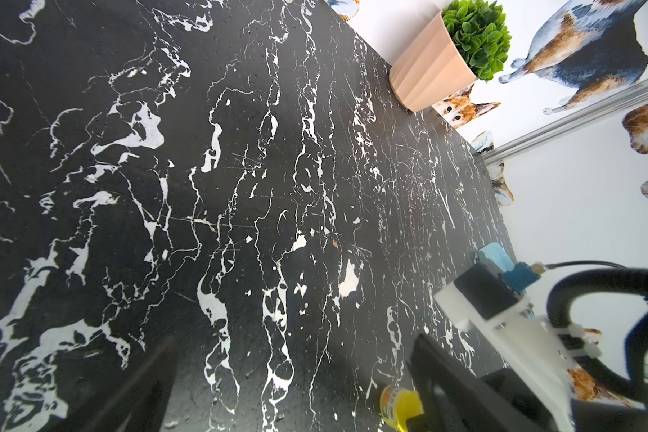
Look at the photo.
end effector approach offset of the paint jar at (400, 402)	2.4 in
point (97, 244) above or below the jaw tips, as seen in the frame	above
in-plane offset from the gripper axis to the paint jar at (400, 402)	right 3.8 in; down 6.3 in
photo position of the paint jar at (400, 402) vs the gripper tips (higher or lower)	lower
